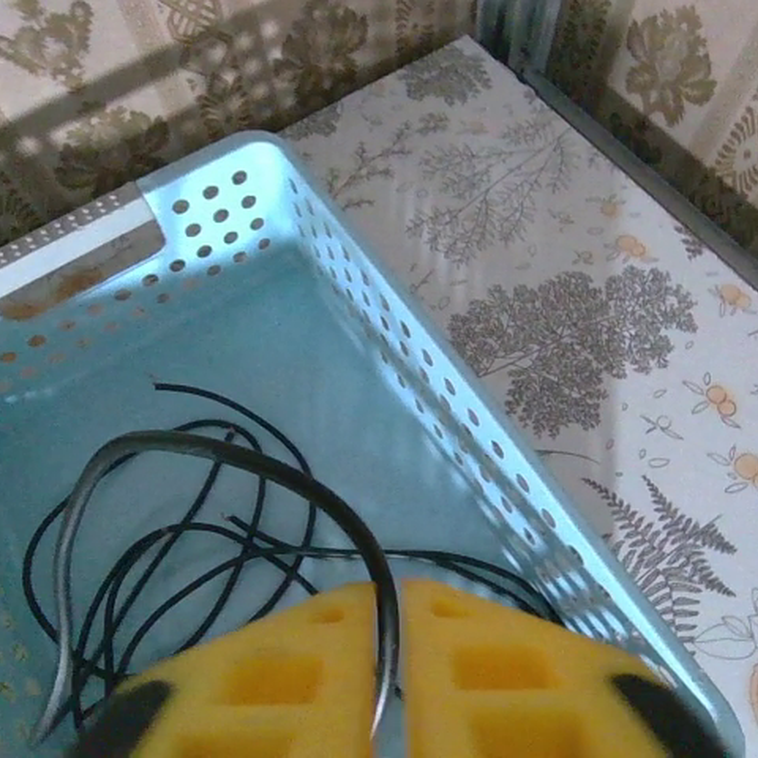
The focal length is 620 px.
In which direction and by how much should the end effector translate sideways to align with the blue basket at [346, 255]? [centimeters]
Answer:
Left: 1.4 cm.
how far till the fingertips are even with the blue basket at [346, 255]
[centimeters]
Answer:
18.8 cm.
